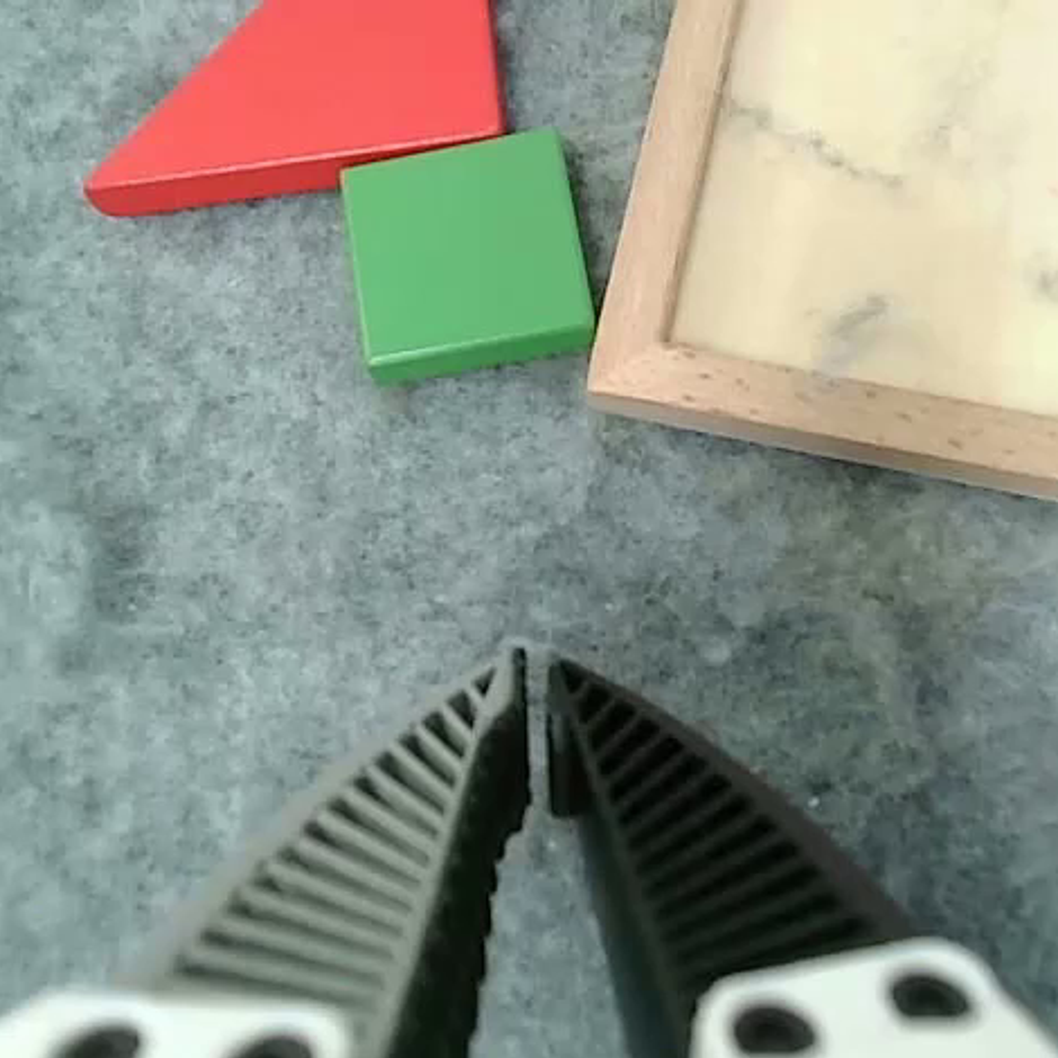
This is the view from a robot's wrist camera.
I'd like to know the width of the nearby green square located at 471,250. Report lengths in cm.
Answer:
The breadth of the nearby green square located at 471,250 is about 3.7 centimeters.
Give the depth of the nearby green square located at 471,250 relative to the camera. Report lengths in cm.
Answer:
The distance between the lens and the nearby green square located at 471,250 is 16.6 centimeters.
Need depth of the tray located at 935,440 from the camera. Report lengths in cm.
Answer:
The z-distance from the camera to the tray located at 935,440 is 15.6 centimeters.
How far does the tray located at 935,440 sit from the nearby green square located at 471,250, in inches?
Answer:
Taking depth into account, the nearby green square located at 471,250 and the tray located at 935,440 are 3.1 inches apart.
